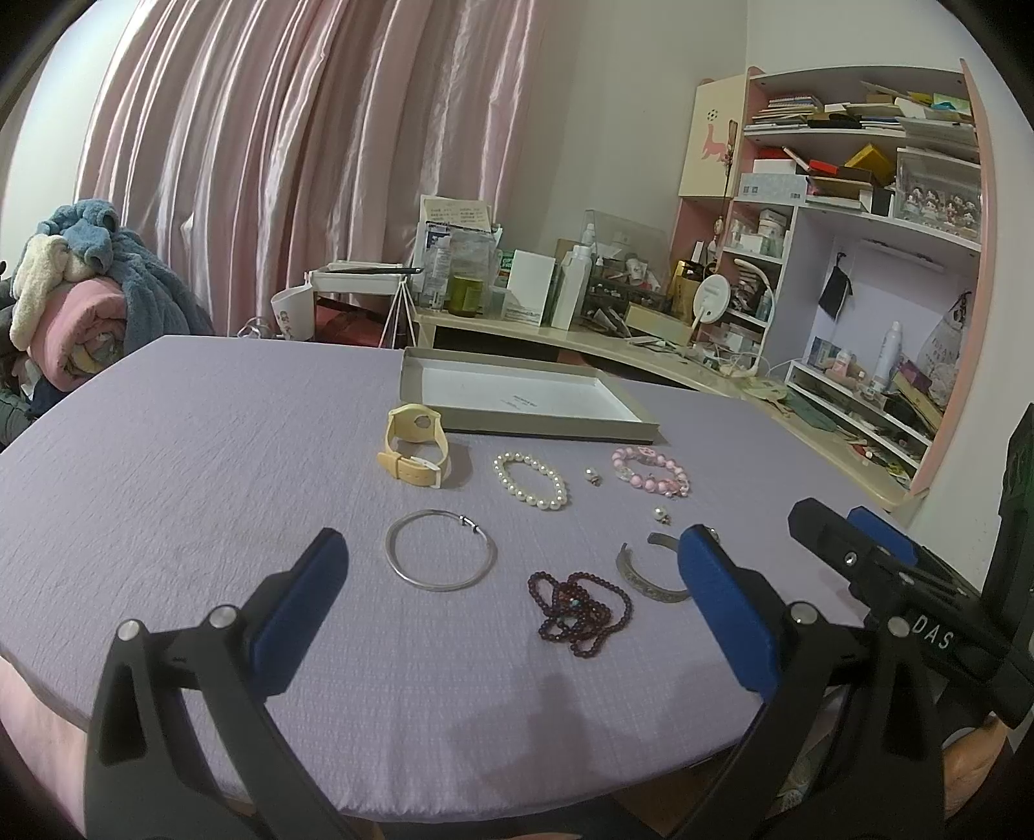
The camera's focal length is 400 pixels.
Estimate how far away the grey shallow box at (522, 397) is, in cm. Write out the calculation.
Actual span ≈ 31.1 cm
Endpoints: (400, 385), (645, 410)
Span in the image = √((645 - 400)² + (410 - 385)²) = 246 px
Distance = focal length · actual span / span in the image = 400 · 31.1 / 246 = 50.6 cm
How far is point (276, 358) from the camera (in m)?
0.480
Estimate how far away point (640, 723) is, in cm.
15.4
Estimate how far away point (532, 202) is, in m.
1.180
